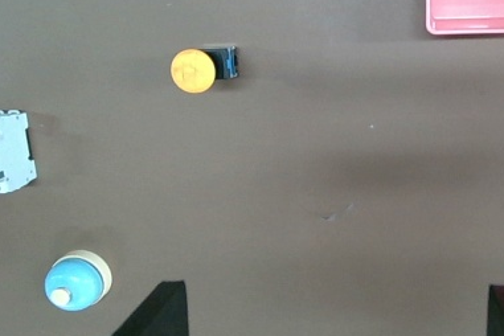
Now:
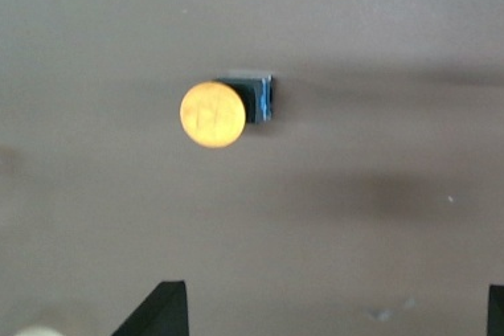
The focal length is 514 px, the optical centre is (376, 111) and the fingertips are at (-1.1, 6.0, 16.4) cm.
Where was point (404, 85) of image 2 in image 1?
[330, 46]
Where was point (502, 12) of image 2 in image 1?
out of view
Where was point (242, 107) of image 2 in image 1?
[213, 64]
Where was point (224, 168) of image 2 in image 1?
[206, 116]
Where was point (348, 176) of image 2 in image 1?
[297, 115]
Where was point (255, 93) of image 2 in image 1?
[223, 57]
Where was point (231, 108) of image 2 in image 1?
[205, 65]
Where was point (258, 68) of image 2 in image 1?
[225, 41]
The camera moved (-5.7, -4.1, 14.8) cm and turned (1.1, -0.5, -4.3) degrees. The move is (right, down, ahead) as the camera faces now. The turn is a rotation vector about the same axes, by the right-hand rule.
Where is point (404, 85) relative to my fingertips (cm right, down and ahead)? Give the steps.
Same point in image 1: (330, 46)
Lens distortion: small
With the camera's turn undone = (330, 46) rotated by (-1.1, 0.5, 4.3) degrees = (339, 53)
Shift in x = 339 - 404 = -65 px
Pixels from centre = 339 - 376 = -37 px
Depth = (focal length · move right - pixels from centre · move ahead) / shift = (514 · (-5.7) - (-37) · 14.8) / (-65) = (-2929.8 - (-547.6)) / (-65) = -2382.2 / (-65) = 36.6 cm
Right of the camera = (x - centre x) · depth / focal length = (404 - 376) · 36.6 / 514 = 2.0 cm
Down from the camera = (y - centre y) · depth / focal length = (85 - 111) · 36.6 / 514 = -1.9 cm
From the fingertips = (right, down, depth) - fingertips = (2.0, -1.9, 36.6) - (-1.1, 6.0, 16.4) = (3.1, -7.9, 20.2) cm
Between the fingers? no
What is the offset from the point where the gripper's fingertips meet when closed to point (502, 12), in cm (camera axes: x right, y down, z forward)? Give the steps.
Same point in image 1: out of view, so can't triangulate
Depth by eye ≈ 35.6 cm
Right of the camera = (x - centre x) · depth / focal length = (502 - 376) · 35.6 / 514 = 8.7 cm
Down from the camera = (y - centre y) · depth / focal length = (12 - 111) · 35.6 / 514 = -6.9 cm
From the fingertips = (right, down, depth) - fingertips = (8.7, -6.9, 35.6) - (-1.1, 6.0, 16.4) = (9.8, -12.9, 19.2) cm
Between the fingers? no
